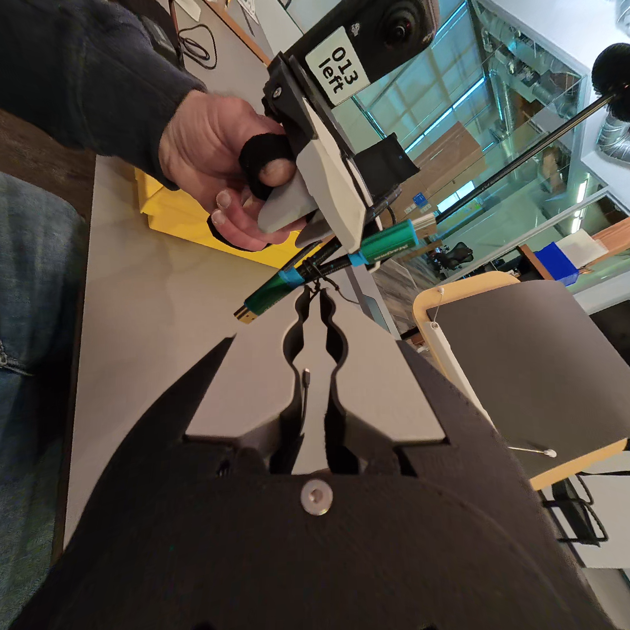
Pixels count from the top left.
> How far from the camera would you say the spot at column 264, row 22 is? Roughly is fine.
361cm.
> From where the camera stands, is the spot at column 536, row 68 or the spot at column 95, row 171 closer?
The spot at column 95, row 171.
> I want to know how far the spot at column 13, row 374 is from the camera. Roughly is fine.
22cm.
> Find the depth of the spot at column 408, row 159. Roughly is fine.
123cm.
> the camera and the spot at column 499, row 330 less than 30cm apart? Reply YES or NO.
NO.
